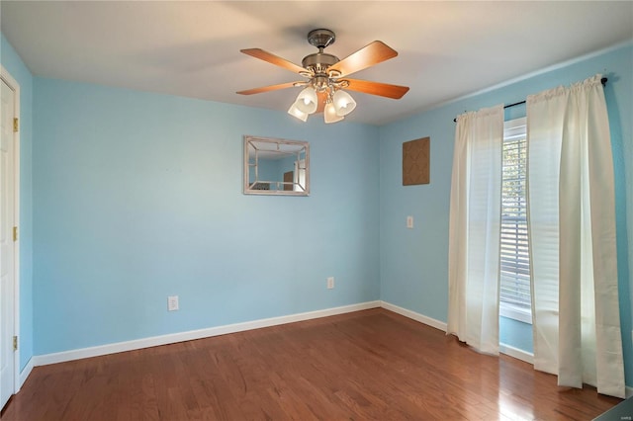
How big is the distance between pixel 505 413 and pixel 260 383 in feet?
5.15

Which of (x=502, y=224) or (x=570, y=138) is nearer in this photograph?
(x=570, y=138)

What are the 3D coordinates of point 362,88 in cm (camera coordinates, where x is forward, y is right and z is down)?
(215, 29, -77)

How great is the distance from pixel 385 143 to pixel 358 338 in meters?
2.30

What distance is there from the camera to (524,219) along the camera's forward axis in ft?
9.09

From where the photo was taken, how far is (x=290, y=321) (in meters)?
3.68

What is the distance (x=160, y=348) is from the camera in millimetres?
3010

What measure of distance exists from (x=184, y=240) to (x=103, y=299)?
794 millimetres

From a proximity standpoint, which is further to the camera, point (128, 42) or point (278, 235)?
point (278, 235)

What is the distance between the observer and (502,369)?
261 centimetres

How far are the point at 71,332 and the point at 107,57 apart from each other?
84.6 inches

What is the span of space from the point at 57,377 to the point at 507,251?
11.9ft

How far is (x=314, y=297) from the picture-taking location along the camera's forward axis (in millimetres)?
3848

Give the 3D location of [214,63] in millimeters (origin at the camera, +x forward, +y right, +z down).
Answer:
(2432, -728, -1045)

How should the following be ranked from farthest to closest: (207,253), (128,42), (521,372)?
(207,253) → (521,372) → (128,42)

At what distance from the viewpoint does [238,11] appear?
5.88 feet

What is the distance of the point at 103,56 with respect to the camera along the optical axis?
232 cm

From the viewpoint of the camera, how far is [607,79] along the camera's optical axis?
7.39 feet

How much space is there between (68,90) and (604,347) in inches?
169

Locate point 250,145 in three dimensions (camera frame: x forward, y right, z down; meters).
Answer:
(3.45, -0.66, -0.65)

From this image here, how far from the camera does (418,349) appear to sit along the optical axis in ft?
9.80

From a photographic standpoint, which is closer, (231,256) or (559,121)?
(559,121)

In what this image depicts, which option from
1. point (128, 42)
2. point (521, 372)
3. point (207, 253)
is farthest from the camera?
point (207, 253)
